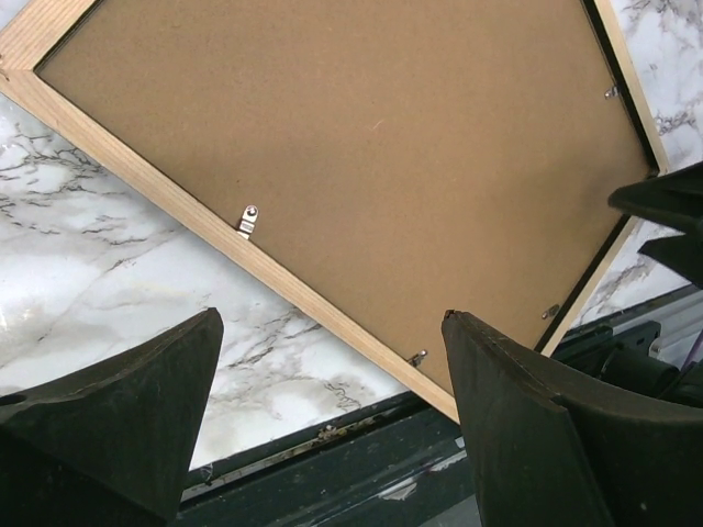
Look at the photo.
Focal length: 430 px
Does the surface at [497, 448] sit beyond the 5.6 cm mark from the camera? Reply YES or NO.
YES.
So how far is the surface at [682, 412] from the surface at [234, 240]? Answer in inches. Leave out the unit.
8
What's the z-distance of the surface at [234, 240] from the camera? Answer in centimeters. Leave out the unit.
24
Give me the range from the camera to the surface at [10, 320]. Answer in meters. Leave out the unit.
0.21
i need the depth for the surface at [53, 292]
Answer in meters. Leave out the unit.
0.22
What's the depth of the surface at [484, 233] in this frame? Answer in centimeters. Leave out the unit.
34
